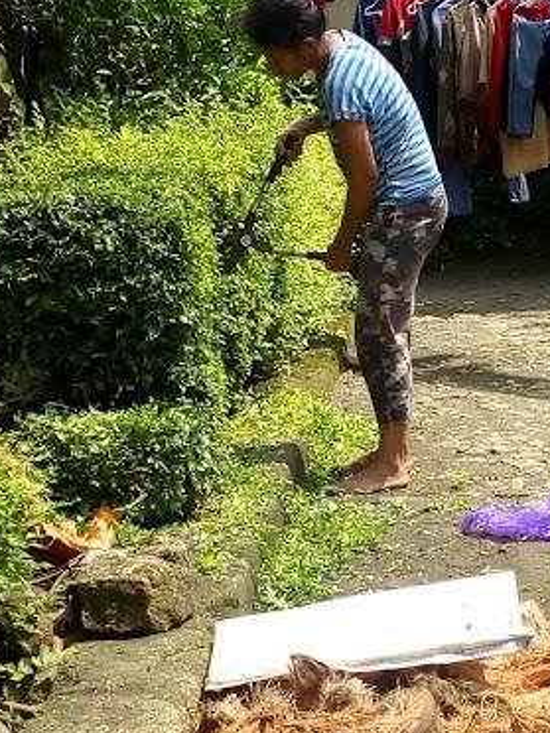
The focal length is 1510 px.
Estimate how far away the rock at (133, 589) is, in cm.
383.2
